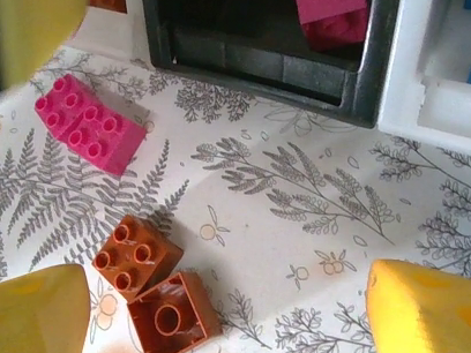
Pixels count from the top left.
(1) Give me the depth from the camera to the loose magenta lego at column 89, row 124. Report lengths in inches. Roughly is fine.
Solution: roughly 10 in
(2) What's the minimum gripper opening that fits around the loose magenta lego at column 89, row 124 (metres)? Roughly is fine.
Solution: roughly 0.03 m
